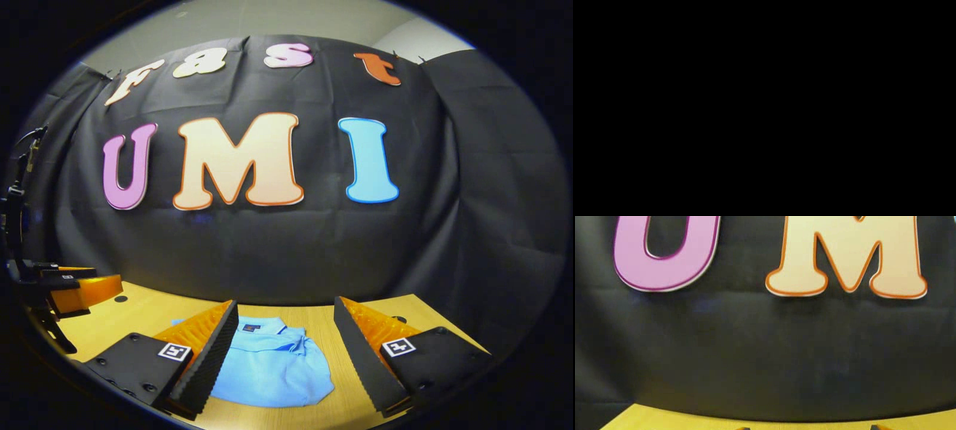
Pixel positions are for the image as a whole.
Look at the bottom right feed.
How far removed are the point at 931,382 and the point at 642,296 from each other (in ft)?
2.201

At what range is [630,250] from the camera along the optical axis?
40.7cm

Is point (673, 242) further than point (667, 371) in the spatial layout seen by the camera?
No

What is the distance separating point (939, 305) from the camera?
388 mm

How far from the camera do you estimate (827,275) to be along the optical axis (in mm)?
396

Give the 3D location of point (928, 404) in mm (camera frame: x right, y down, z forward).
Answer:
(393, 233, 435)

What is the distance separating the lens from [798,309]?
410mm

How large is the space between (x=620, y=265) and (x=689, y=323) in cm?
22.1

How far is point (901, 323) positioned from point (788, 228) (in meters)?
0.302

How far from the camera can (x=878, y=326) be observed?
1.331 ft

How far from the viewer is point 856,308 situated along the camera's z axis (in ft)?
1.320

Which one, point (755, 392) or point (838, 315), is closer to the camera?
point (838, 315)

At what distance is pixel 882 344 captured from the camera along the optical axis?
41.2 cm

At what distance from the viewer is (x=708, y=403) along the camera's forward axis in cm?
47.1

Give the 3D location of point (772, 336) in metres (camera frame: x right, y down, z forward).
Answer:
(0.012, 0.027, 0.423)

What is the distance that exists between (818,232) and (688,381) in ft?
1.376
